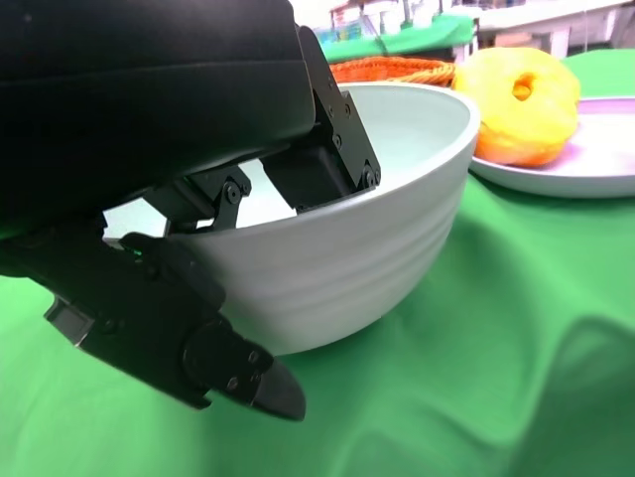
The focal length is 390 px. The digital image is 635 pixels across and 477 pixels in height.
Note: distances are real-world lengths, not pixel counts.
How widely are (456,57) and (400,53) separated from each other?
0.172m

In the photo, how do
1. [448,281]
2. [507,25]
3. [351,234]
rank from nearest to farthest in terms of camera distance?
1. [351,234]
2. [448,281]
3. [507,25]

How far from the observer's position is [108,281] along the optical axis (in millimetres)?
65

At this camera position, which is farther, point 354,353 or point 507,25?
point 507,25

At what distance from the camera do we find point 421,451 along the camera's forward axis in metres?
0.140

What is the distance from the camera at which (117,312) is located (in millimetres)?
66

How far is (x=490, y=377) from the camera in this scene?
161mm

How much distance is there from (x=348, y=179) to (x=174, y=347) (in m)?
0.063

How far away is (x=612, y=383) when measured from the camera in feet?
0.488

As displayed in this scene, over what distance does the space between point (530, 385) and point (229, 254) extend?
134 millimetres

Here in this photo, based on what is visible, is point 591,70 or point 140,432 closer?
point 140,432

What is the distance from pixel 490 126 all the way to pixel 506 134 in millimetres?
14

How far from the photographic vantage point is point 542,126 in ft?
0.983

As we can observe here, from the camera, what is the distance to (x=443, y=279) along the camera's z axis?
223mm

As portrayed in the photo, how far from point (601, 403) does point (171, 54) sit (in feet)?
0.579

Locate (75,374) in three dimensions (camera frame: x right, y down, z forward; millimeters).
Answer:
(-137, 74, 210)

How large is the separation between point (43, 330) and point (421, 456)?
0.249 meters

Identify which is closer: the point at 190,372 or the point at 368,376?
the point at 190,372

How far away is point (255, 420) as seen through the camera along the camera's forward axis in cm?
16.4

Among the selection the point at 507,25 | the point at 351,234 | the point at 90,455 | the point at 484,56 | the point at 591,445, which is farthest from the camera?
the point at 507,25

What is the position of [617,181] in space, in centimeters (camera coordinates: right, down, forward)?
(18.6, -3.7, 24.3)

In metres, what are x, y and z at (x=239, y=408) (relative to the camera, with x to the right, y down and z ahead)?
(-0.038, 0.075, 0.171)

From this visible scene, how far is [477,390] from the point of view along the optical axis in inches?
6.19
